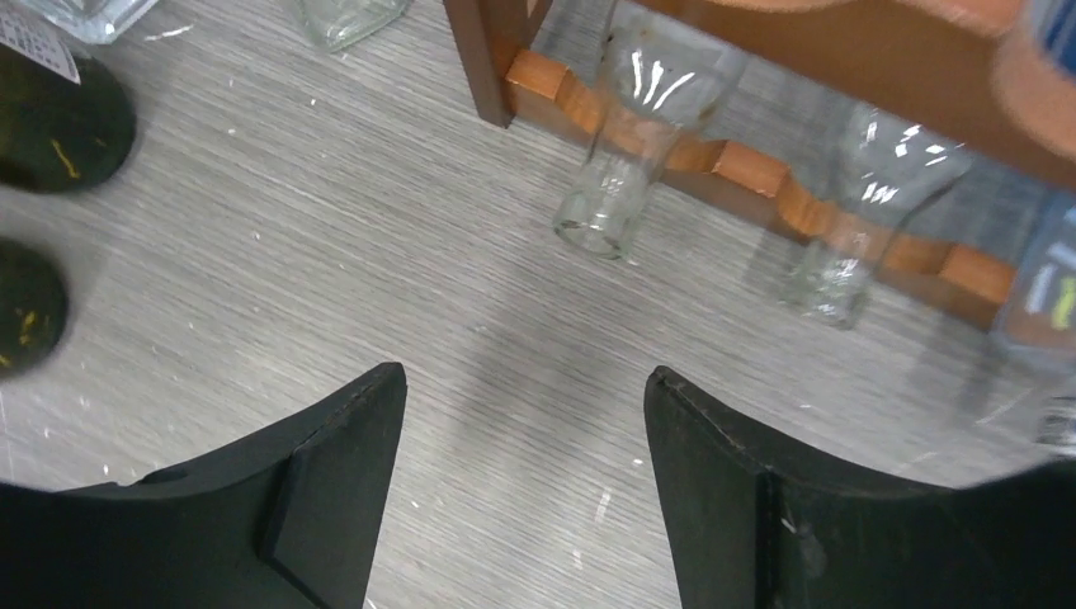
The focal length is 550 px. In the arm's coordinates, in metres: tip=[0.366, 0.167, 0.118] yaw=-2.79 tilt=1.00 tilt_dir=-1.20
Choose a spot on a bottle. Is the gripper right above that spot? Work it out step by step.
Bottle: at (32, 279)
Where the gripper would land: (530, 380)
Gap right in the picture ≈ -0.226 m
Gap up in the picture ≈ 0.044 m
Picture right, in the arm's axes = (cos(yaw), sin(yaw)) = (cos(-2.79), sin(-2.79)) = (-0.939, -0.344)
Picture up, in the arm's axes = (-sin(yaw), cos(yaw)) = (0.344, -0.939)
Move = gap right · picture right + gap up · picture up = -0.226 · (-0.939, -0.344) + 0.044 · (0.344, -0.939) = (0.227, 0.036) m
Goal = tip + move = (0.366, 0.167) + (0.227, 0.036) = (0.593, 0.203) m
Distance to move = √(0.227² + 0.036²) = 0.230 m
Lined up (within 0.02 m)? 0.230 ≥ 0.02, so no
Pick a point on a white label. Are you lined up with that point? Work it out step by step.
White label: at (32, 38)
Where the gripper would land: (530, 380)
Gap right in the picture ≈ -0.197 m
Gap up in the picture ≈ 0.134 m
Picture right, in the arm's axes = (cos(yaw), sin(yaw)) = (cos(-2.79), sin(-2.79)) = (-0.939, -0.344)
Picture up, in the arm's axes = (-sin(yaw), cos(yaw)) = (0.344, -0.939)
Move = gap right · picture right + gap up · picture up = -0.197 · (-0.939, -0.344) + 0.134 · (0.344, -0.939) = (0.231, -0.058) m
Goal = tip + move = (0.366, 0.167) + (0.231, -0.058) = (0.597, 0.109) m
Distance to move = √(0.231² + (-0.058)²) = 0.238 m
Lined up (within 0.02 m)? 0.238 ≥ 0.02, so no
